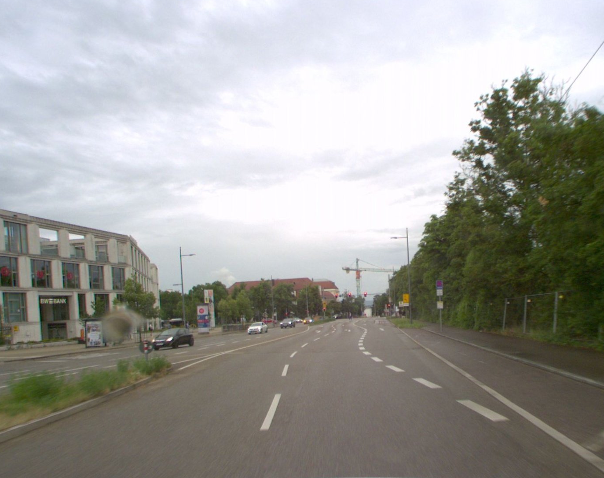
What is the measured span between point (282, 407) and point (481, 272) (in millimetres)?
19286

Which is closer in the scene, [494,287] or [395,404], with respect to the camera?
[395,404]

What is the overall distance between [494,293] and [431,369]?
1719 centimetres

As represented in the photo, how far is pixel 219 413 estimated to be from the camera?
22.8 ft

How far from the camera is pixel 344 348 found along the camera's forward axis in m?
20.0

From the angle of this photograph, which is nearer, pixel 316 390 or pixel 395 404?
pixel 395 404

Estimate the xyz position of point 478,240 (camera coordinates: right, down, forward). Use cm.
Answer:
(1027, 5, 2392)

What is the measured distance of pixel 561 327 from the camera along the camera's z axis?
1543 centimetres

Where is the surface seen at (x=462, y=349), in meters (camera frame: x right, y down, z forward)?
(6.43, 4.28, 15.88)

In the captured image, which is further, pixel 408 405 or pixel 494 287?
pixel 494 287

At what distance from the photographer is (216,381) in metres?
10.9

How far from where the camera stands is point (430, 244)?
144 ft

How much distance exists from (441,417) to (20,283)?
190ft

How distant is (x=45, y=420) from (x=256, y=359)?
1020 centimetres

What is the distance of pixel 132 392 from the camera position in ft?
31.5

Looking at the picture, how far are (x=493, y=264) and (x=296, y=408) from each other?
1781 cm

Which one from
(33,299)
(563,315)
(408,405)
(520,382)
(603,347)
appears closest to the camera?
(408,405)

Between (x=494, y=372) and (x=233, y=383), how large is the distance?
21.0ft

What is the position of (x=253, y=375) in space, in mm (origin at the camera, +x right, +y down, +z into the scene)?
(-1337, 3794, 11820)

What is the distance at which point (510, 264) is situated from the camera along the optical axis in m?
20.0

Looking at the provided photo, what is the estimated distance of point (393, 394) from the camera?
7618 mm

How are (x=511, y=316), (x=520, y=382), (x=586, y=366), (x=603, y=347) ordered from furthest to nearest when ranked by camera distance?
1. (x=511, y=316)
2. (x=603, y=347)
3. (x=586, y=366)
4. (x=520, y=382)

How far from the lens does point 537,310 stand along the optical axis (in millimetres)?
20889
